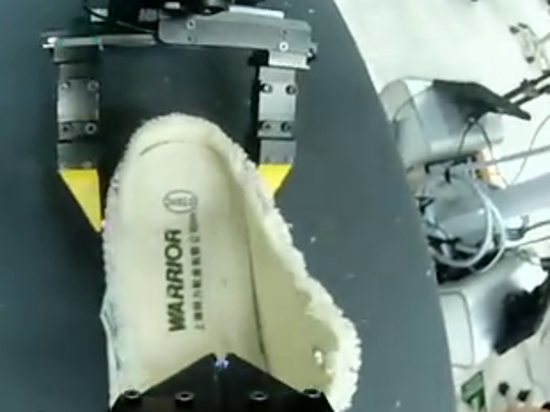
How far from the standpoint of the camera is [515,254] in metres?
0.996

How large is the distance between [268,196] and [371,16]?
1607 mm

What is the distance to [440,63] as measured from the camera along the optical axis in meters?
1.601

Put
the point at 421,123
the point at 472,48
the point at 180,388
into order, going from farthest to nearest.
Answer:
the point at 472,48 > the point at 421,123 > the point at 180,388

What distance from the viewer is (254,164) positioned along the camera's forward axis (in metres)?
0.202

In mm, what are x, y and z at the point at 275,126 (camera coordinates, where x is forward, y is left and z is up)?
(197, -1, 42)

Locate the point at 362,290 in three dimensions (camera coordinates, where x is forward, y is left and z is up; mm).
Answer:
(249, -61, -57)

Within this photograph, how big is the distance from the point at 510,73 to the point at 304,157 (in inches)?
93.51

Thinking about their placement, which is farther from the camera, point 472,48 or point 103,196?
point 472,48

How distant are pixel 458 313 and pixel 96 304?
0.914 m

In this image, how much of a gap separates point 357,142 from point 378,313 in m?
0.125

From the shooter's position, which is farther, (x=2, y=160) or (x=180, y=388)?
(x=2, y=160)

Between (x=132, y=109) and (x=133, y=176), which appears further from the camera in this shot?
(x=132, y=109)

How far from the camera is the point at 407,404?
0.246 m

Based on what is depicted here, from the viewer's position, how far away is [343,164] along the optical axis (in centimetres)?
26.6

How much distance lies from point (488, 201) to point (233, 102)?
0.862 m

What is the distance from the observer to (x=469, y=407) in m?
1.195

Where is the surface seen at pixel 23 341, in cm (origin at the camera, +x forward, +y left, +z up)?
(16.1, 13.5, -7.4)

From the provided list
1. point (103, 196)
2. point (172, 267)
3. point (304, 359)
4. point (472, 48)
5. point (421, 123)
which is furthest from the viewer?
point (472, 48)

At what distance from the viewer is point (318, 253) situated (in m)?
0.241

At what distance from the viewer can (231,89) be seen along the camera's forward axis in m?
0.245

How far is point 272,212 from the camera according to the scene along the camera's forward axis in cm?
16.6

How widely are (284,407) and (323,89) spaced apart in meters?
0.242
